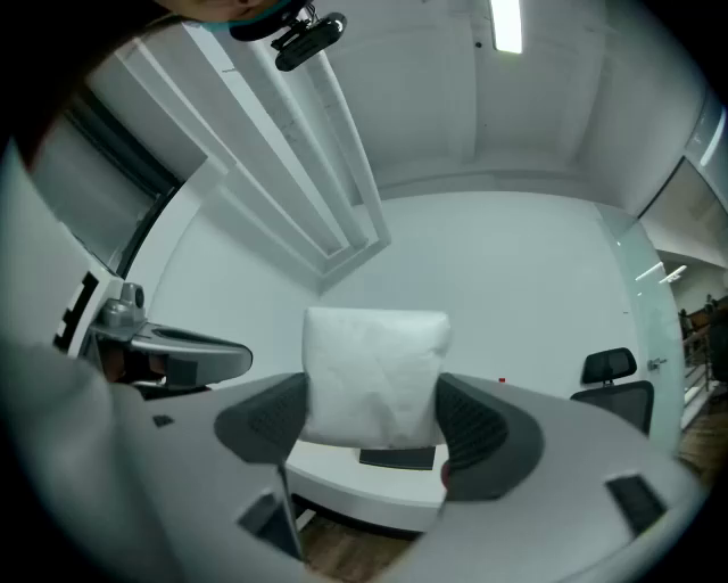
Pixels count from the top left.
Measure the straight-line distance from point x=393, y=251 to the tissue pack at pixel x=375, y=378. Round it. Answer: 48 inches.
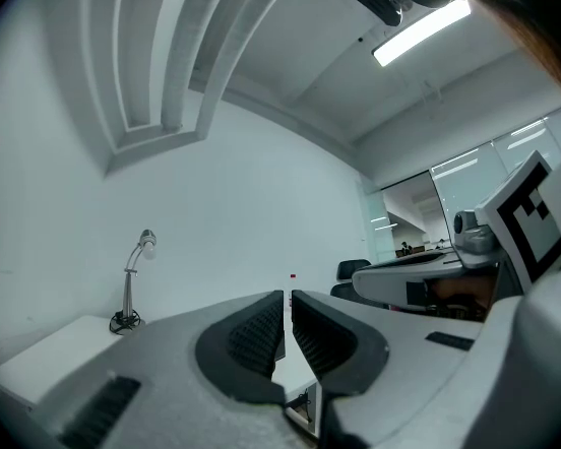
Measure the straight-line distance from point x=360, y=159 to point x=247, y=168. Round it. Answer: 109 inches.
